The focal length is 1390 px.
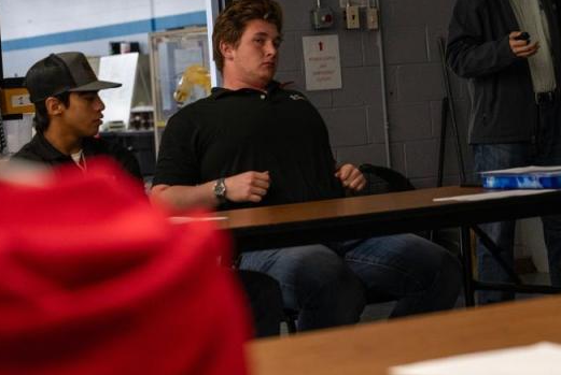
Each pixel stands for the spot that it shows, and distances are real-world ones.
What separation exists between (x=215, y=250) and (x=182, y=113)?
320 centimetres

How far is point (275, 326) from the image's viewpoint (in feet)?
12.0

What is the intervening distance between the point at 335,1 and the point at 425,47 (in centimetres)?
56

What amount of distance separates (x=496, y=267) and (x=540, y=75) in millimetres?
854

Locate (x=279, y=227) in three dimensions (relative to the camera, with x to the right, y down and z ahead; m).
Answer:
(0.00, 0.09, 3.31)

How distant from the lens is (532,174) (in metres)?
3.81

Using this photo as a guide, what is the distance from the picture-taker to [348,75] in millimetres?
6999

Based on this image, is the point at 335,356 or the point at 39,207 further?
the point at 335,356

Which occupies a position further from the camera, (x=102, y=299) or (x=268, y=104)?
(x=268, y=104)

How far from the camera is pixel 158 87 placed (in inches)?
448

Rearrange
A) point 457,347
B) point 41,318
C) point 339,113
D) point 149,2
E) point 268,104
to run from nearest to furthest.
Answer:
point 41,318, point 457,347, point 268,104, point 339,113, point 149,2

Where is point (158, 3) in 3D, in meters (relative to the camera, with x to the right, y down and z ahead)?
(-1.29, -1.95, 14.72)

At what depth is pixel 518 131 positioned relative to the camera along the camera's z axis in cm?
527

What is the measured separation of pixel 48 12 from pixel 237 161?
12318 millimetres

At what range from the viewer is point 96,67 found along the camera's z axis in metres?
14.1

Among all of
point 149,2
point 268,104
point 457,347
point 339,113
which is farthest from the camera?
point 149,2

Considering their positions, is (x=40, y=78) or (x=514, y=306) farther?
(x=40, y=78)

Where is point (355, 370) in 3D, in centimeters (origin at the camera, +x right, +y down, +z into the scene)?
(9, 22, 166)

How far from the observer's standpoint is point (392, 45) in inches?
279

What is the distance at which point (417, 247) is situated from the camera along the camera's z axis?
154 inches

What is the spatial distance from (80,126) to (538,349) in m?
2.69

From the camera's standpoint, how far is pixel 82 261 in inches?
31.8

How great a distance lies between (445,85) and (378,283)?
11.2ft
